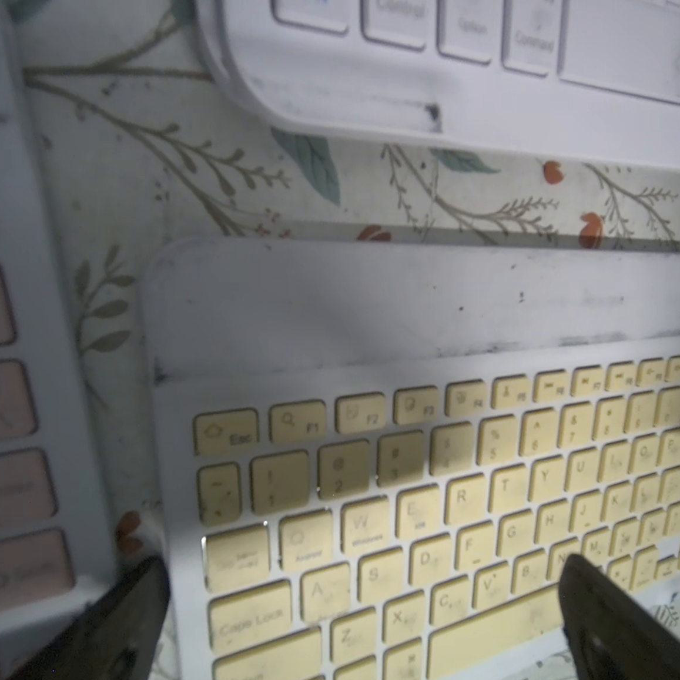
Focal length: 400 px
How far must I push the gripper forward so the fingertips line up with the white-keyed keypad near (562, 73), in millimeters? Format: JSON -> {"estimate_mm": 46}
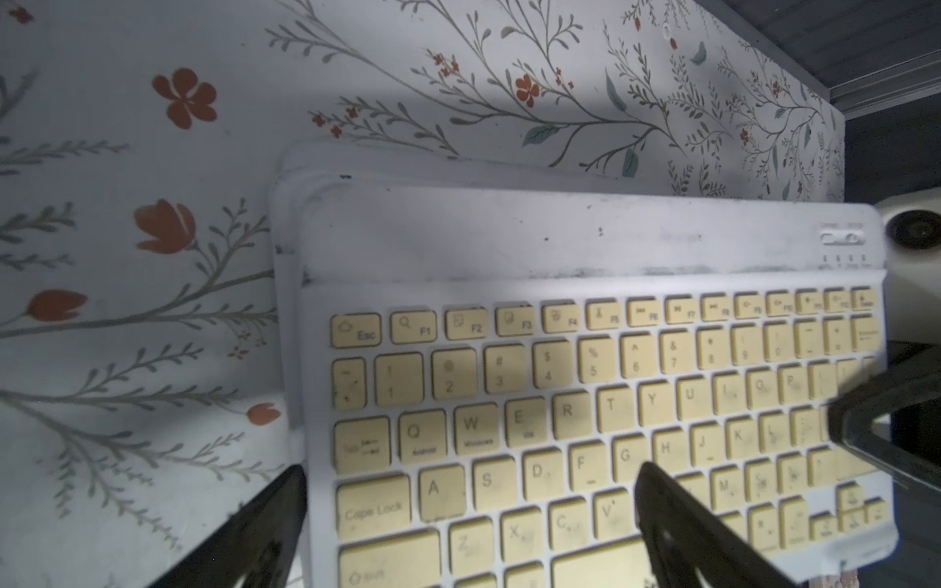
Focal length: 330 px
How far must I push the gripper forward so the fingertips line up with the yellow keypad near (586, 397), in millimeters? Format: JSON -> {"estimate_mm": 25}
